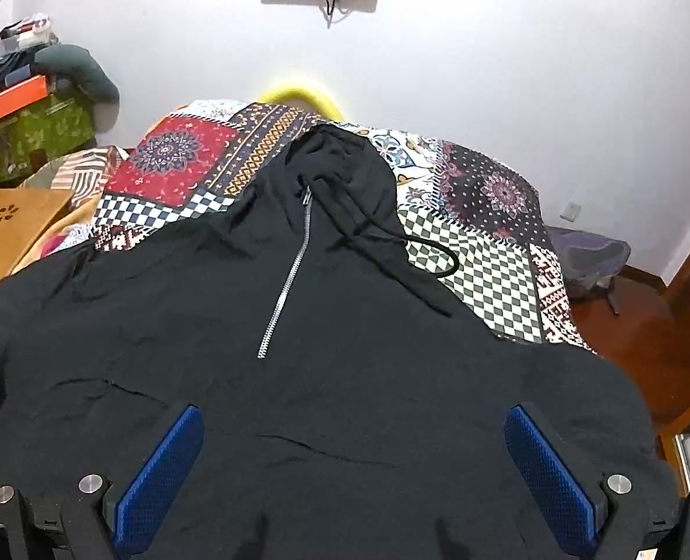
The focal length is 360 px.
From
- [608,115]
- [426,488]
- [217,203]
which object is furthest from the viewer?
[608,115]

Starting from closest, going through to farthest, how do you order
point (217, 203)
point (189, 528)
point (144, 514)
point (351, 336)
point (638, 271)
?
point (144, 514), point (189, 528), point (351, 336), point (217, 203), point (638, 271)

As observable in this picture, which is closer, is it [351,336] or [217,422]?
[217,422]

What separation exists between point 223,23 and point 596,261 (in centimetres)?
166.5

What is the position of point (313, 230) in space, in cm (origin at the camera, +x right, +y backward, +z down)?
(-3.2, -36.1, -5.0)

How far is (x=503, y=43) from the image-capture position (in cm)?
98.1

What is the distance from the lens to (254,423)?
236 millimetres

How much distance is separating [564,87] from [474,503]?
1.42 m

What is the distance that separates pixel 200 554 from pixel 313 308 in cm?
21.7

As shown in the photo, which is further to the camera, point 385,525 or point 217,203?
point 217,203

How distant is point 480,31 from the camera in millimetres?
970

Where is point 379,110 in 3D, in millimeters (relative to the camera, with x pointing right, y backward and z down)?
(125, -1234, -630)

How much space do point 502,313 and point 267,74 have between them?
120.5 cm

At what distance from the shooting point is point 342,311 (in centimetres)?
32.0

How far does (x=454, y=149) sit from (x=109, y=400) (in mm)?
661

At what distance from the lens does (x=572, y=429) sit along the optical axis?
0.24 m

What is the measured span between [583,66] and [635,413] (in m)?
1.31

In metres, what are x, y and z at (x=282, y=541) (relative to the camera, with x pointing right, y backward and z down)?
(-0.038, -0.169, 0.153)

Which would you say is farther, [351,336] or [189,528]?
[351,336]

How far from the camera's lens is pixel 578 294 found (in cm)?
120.1

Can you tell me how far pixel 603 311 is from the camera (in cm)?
125.3

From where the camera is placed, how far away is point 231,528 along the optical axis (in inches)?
6.68

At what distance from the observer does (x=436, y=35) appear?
1.01 meters
